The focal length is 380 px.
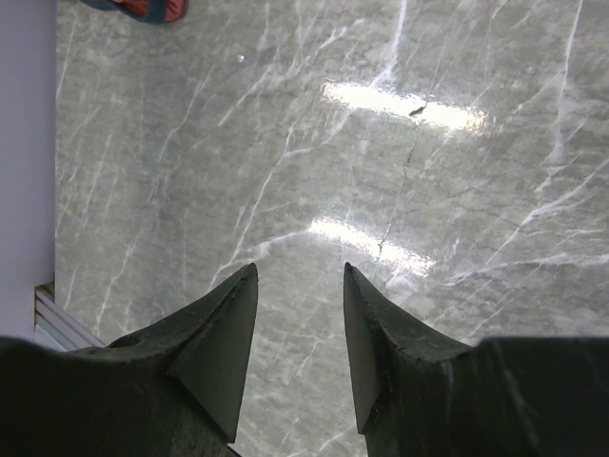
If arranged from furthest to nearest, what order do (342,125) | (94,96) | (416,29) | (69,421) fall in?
(94,96) → (342,125) → (416,29) → (69,421)

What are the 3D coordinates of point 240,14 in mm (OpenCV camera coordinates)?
(-66, -194, 338)

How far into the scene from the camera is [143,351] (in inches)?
2.56

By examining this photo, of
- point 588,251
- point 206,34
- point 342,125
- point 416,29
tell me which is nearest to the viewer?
point 588,251

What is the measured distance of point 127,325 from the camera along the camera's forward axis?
517 mm

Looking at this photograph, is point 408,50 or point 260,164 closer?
point 408,50

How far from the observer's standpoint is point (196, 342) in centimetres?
7.5

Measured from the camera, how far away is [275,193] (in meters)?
0.351

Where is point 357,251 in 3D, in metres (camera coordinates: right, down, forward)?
(0.038, 0.021, 0.317)

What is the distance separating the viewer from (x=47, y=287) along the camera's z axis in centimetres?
64.3

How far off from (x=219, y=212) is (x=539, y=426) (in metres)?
0.382

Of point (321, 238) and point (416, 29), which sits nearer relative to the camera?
point (416, 29)

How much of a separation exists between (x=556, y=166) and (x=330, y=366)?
0.247m

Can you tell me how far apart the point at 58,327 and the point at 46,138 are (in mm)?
310

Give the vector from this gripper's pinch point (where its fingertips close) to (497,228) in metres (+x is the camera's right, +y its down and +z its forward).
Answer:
(0.134, -0.018, 0.110)

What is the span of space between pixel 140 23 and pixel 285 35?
19.8 centimetres

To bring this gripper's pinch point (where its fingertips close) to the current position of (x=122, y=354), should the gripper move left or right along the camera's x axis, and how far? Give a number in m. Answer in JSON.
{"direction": "left", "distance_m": 0.026}

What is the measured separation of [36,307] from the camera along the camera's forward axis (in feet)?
2.129

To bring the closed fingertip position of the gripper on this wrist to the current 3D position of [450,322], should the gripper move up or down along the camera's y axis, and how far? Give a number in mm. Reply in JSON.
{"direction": "down", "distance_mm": 55}

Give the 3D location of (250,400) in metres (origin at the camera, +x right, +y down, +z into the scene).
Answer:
(-0.068, 0.193, 0.414)

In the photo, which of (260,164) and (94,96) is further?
(94,96)

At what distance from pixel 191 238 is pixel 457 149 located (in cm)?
29.3

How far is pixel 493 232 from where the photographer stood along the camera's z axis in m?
0.261

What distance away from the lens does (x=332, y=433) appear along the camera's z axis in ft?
1.192

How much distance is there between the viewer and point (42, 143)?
1.854 ft

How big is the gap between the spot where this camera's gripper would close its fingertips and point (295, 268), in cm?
20.5

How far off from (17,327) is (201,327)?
75.8 cm
